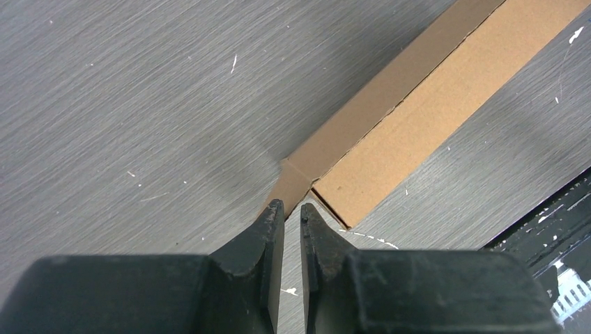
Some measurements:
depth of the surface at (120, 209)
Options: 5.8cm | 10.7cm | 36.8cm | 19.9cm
36.8cm
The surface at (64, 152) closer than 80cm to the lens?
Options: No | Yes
Yes
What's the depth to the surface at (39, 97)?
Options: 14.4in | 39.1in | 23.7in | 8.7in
14.4in
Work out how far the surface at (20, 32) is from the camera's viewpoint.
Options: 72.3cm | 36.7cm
36.7cm
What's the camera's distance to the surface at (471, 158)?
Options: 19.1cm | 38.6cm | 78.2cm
38.6cm
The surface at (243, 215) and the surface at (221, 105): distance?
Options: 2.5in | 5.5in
5.5in
